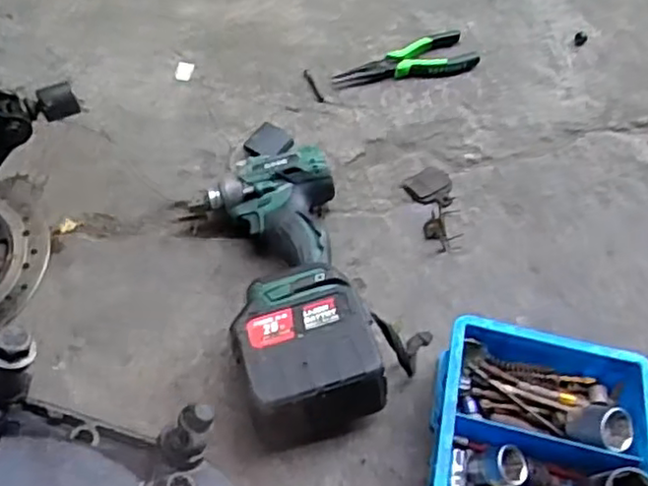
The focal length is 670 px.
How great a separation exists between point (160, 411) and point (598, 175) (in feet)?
1.75

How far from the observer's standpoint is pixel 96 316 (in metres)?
0.62

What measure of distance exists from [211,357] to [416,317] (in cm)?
19.7

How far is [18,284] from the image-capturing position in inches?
24.76

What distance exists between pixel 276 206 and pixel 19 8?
0.46 metres

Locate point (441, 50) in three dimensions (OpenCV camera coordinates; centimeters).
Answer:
(14.9, -24.3, 85.0)

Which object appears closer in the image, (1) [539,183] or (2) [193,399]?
(2) [193,399]

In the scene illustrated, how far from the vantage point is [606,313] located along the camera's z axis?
0.65m

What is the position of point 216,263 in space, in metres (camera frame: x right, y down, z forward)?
(-0.107, 0.020, 0.668)

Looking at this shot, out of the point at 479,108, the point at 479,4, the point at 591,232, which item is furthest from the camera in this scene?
the point at 479,4

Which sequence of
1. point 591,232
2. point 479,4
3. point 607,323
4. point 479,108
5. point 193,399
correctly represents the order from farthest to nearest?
point 479,4 > point 479,108 > point 591,232 > point 607,323 > point 193,399

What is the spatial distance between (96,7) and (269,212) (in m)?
0.42

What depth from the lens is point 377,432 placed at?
0.58 m

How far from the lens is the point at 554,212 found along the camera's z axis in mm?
714

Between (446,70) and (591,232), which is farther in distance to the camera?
(446,70)

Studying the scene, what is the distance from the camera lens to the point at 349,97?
802 mm

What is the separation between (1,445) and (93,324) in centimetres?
45.6

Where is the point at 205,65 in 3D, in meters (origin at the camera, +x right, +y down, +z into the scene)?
(-0.143, -0.214, 0.810)

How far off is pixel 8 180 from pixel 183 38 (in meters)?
0.28

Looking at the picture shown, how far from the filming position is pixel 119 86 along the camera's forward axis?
784 mm

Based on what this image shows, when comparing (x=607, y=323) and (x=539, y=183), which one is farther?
(x=539, y=183)

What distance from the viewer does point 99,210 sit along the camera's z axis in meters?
0.71

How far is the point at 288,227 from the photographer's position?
2.077ft
